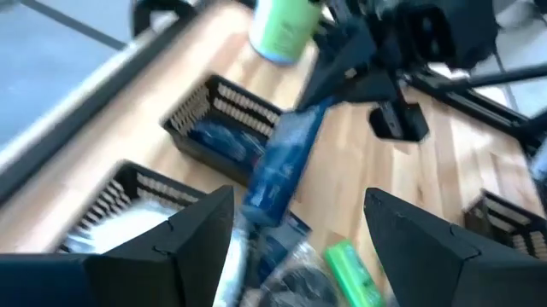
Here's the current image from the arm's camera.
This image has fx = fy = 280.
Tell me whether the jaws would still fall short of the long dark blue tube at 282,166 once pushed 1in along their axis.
Yep.
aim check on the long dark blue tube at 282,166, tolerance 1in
Yep.
